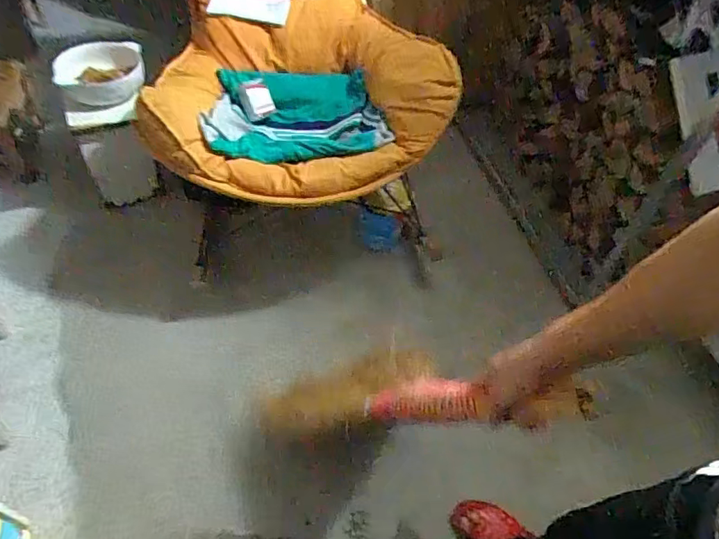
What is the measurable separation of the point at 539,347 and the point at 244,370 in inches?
39.22

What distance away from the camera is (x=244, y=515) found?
110.0 cm

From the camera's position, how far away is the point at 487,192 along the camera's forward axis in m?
1.546

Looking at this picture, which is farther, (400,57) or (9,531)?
(400,57)

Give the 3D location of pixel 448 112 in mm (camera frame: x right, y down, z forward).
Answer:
(217, -385, 1276)

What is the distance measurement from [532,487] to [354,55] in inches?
46.10

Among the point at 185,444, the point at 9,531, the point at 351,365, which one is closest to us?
the point at 9,531

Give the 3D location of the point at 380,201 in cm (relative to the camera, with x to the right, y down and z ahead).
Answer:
(5.8, -18.8, 144.7)

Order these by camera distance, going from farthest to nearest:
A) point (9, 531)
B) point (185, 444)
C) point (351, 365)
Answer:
1. point (351, 365)
2. point (185, 444)
3. point (9, 531)

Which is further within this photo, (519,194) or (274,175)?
(519,194)

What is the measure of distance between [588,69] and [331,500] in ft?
4.164

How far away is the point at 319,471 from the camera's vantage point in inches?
45.52

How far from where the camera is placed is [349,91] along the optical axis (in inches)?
56.33

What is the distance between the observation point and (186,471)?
1.197m

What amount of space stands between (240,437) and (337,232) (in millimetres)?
619

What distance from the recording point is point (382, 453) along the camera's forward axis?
46.26 inches

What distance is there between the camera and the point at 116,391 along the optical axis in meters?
1.282

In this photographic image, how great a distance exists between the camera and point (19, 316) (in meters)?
1.325

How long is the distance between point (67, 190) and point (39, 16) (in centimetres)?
133.2

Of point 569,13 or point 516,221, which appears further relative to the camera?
point 516,221

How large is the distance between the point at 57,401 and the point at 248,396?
444 millimetres

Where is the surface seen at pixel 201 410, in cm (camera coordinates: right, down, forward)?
(-38.4, 34.3, 127.2)

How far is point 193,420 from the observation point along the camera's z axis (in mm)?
1263
